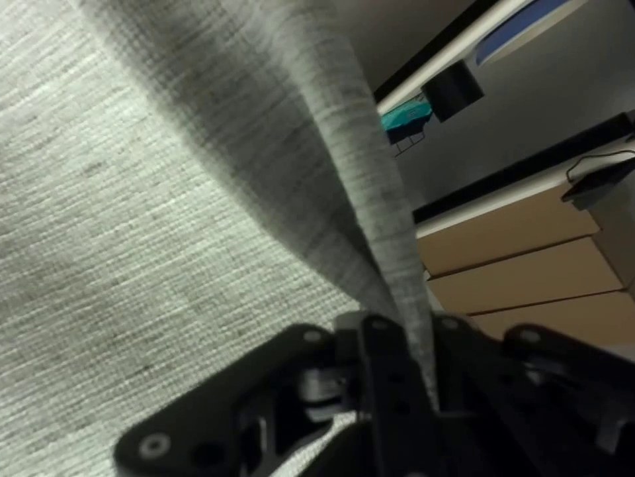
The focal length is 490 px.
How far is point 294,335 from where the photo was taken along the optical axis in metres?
0.121

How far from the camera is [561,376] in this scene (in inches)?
4.42

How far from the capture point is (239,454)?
0.088m

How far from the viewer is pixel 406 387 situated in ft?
0.315

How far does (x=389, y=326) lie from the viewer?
12.9 centimetres

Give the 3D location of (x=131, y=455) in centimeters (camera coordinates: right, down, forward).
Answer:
(-3.2, 3.7, 8.2)

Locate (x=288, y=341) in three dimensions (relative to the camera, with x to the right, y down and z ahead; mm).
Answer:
(-7, 25, 119)

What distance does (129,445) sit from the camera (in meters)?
0.085

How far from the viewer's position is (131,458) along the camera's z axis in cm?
8.2

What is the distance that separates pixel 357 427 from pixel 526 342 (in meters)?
0.051

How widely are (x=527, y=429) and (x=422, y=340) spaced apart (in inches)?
1.73

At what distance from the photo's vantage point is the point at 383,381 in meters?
0.097

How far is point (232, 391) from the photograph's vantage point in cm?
9.9

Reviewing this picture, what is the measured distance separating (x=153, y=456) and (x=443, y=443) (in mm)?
50

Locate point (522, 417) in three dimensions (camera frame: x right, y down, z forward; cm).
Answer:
(3.7, 3.2, 8.9)
